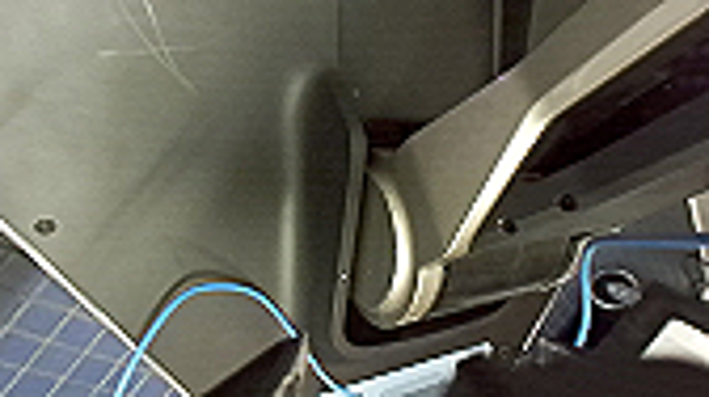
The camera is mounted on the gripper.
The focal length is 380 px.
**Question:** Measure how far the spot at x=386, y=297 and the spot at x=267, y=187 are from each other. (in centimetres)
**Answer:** About 10.9 cm.

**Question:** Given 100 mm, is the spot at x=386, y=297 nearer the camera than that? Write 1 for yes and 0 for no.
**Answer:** 0

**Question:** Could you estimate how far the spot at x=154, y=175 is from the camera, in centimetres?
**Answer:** About 22.9 cm.

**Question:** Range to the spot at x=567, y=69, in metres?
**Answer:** About 0.156 m.

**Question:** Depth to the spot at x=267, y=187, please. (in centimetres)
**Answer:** About 26.2 cm.

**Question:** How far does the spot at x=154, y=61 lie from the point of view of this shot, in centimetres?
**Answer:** About 21.5 cm.

